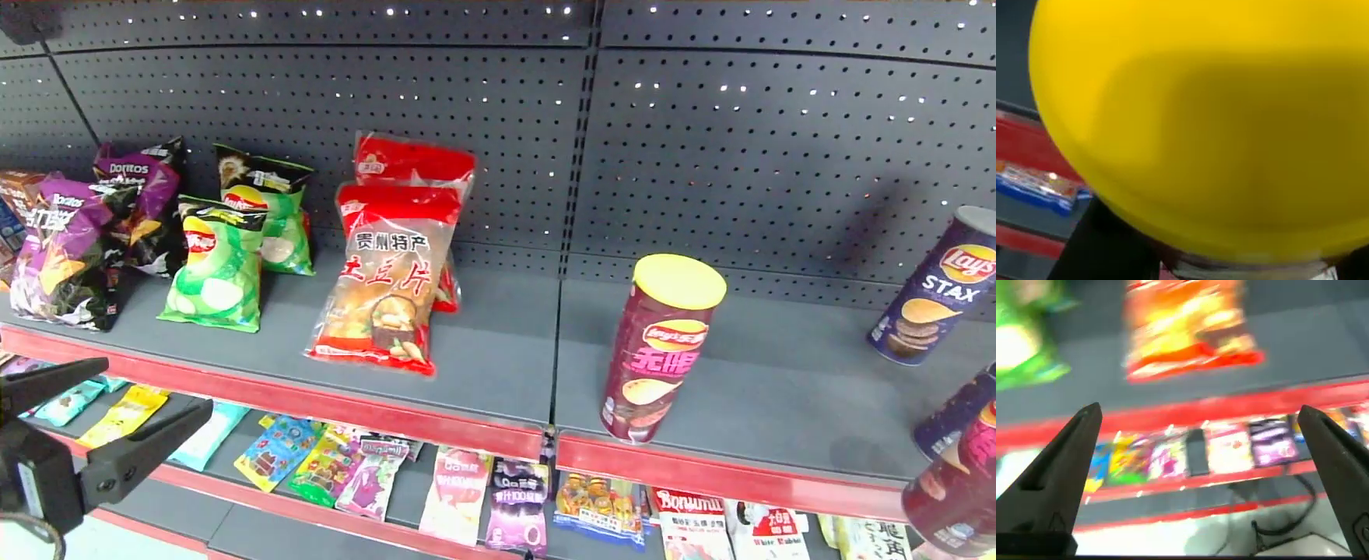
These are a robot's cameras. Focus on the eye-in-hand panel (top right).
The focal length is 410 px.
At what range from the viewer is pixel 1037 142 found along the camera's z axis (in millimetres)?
310

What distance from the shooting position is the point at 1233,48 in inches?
2.59

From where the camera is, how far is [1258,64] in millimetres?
65

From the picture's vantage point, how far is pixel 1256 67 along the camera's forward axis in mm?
65

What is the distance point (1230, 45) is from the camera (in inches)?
2.59

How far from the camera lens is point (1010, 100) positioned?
0.307 metres

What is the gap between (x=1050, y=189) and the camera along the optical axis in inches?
26.69
